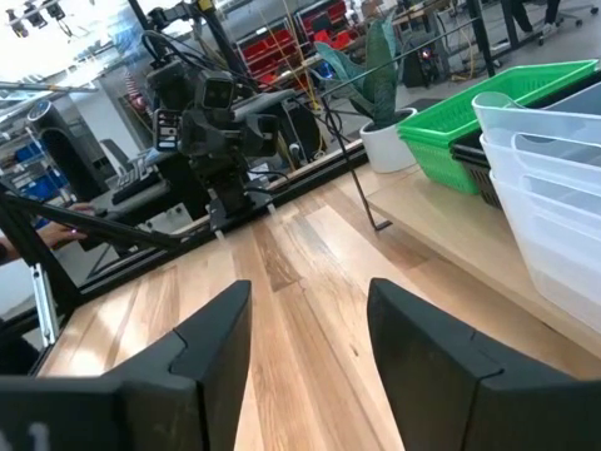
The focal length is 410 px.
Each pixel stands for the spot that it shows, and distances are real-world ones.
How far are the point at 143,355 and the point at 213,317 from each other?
0.018m

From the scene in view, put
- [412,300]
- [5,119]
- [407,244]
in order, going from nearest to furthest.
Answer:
[412,300] < [407,244] < [5,119]

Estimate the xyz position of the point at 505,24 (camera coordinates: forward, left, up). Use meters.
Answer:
(3.473, -1.689, 1.666)

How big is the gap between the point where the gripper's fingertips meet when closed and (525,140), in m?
0.163

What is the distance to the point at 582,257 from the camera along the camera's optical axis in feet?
0.651

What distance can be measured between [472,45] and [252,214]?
3413 millimetres

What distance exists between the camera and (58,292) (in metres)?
0.710

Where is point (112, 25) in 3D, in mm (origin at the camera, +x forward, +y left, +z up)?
(3321, 1600, 1695)

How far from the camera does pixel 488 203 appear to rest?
36.4 centimetres

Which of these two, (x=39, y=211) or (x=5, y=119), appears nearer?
(x=39, y=211)

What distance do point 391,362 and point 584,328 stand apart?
18.5cm

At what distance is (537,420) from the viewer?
0.051 m

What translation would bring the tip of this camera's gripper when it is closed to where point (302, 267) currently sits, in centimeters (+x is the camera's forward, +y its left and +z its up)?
(38.6, 0.1, -3.2)

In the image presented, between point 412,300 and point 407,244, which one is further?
point 407,244

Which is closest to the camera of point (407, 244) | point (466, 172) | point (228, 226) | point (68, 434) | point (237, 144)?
point (68, 434)

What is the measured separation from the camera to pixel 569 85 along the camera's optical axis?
38.0 centimetres

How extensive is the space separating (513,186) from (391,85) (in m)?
0.461

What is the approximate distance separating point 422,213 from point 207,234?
1.429 feet

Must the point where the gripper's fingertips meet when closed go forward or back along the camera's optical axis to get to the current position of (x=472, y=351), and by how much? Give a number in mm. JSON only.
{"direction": "back", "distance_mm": 40}

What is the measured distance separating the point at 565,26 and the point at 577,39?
54.7cm

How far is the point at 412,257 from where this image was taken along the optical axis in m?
0.422

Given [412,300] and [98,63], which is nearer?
[412,300]

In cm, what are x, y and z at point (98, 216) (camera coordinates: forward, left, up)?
(75.4, 39.0, 1.8)

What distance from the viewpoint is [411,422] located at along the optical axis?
0.082 meters

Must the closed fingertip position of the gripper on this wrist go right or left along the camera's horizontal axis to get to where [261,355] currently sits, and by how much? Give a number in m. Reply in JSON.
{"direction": "left", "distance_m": 0.041}

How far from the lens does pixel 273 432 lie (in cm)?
30.1

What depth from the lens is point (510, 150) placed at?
21.1 centimetres
